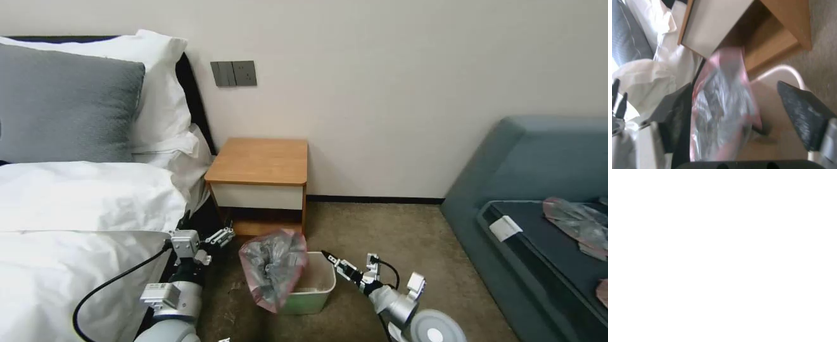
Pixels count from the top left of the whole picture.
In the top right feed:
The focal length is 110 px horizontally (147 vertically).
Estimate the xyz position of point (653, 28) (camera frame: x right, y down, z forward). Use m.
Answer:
(-0.435, -0.255, 0.685)

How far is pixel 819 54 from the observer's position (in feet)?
1.34

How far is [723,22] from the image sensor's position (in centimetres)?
42.0

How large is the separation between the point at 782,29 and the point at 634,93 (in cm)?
65.4

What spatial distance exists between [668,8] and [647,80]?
0.41 meters

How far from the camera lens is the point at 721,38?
1.599ft

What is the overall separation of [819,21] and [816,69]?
0.505ft

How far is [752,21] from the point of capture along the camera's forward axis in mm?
757

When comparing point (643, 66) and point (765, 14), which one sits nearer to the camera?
point (643, 66)

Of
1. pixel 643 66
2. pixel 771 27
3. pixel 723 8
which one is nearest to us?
pixel 723 8

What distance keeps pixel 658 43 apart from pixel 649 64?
0.18 m

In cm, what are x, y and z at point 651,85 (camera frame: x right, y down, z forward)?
(-31.3, 0.5, 47.5)

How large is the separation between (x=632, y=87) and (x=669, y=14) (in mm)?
387

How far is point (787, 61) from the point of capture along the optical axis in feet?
1.70

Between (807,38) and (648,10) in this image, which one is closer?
(807,38)

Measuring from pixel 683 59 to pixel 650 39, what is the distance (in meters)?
0.27

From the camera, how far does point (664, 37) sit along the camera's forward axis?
0.63m

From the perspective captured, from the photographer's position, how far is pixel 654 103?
19.44 inches

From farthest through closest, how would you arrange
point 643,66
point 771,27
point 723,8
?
1. point 771,27
2. point 643,66
3. point 723,8

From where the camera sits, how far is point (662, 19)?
0.66 metres

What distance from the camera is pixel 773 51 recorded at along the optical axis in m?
0.53

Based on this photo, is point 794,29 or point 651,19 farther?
point 651,19

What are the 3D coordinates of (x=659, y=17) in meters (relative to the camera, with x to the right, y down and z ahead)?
(-0.391, -0.294, 0.669)
